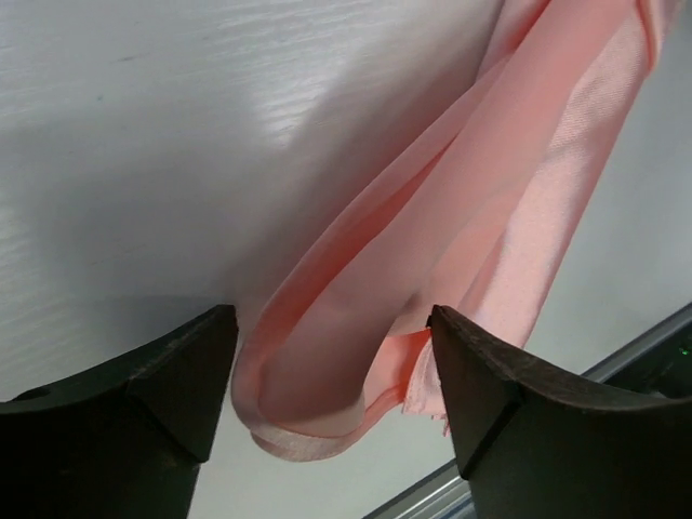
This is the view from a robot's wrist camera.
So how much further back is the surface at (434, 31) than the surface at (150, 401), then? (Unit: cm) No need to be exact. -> 5 centimeters
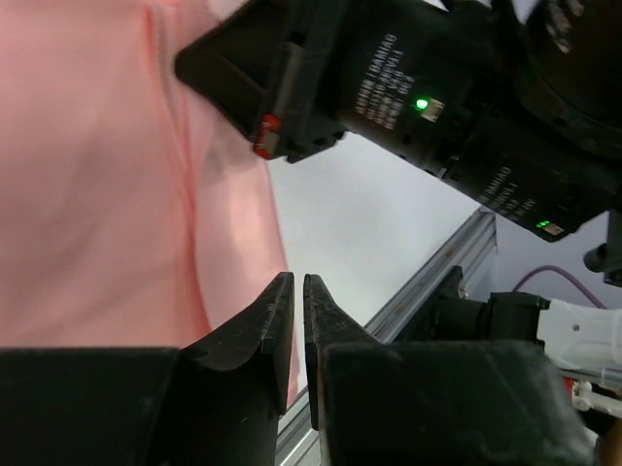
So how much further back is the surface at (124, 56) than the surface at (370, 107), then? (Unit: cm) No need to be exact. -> 4 centimeters
